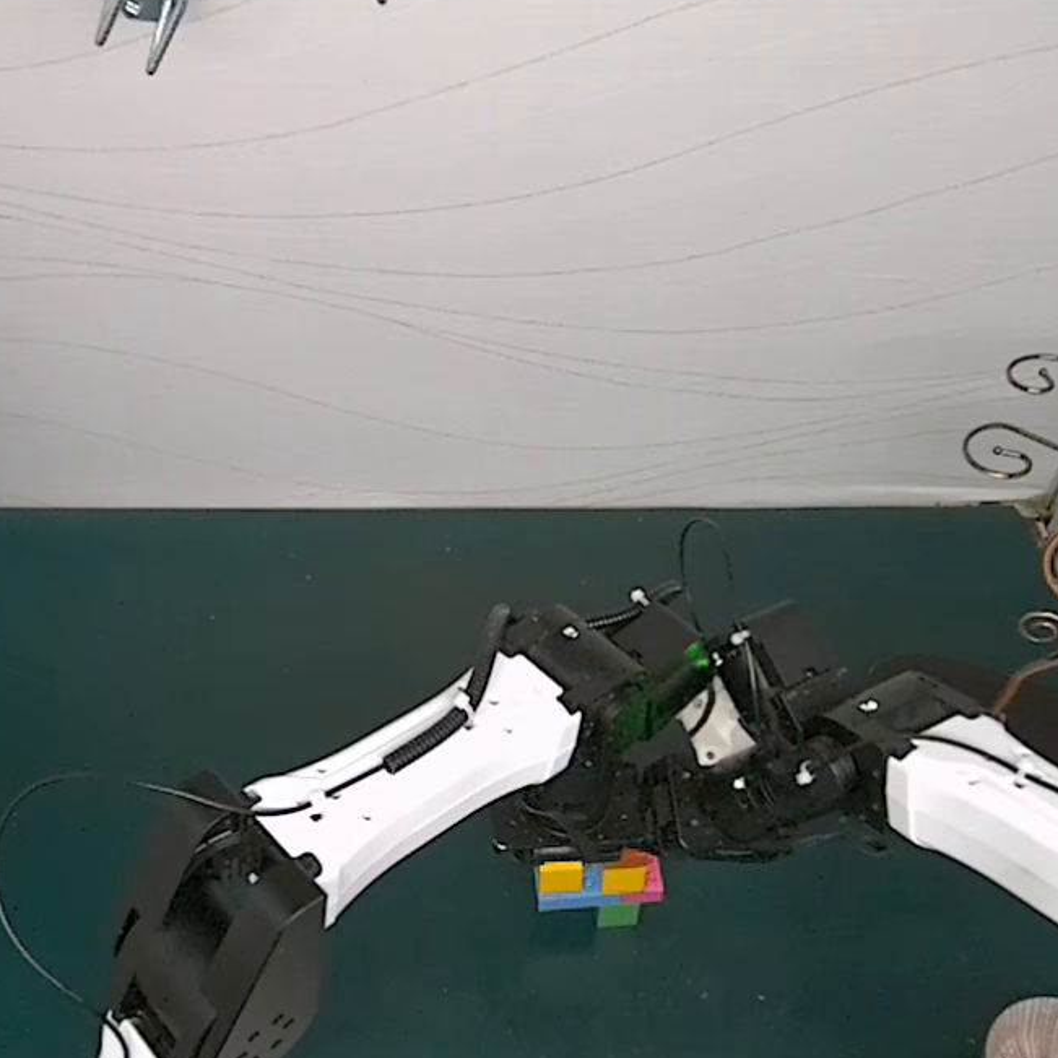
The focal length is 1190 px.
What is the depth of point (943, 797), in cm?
58.5
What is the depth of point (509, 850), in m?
0.791
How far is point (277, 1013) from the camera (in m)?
0.532
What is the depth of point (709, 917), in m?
0.931
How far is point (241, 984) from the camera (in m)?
0.523
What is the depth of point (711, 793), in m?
0.788
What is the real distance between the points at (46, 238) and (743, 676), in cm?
71.5
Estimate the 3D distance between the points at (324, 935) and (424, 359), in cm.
73.3
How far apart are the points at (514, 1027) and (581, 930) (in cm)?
9.7
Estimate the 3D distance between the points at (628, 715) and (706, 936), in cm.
36.6
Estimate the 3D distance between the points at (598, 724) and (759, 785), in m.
0.154
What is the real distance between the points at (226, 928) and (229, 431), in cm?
74.3
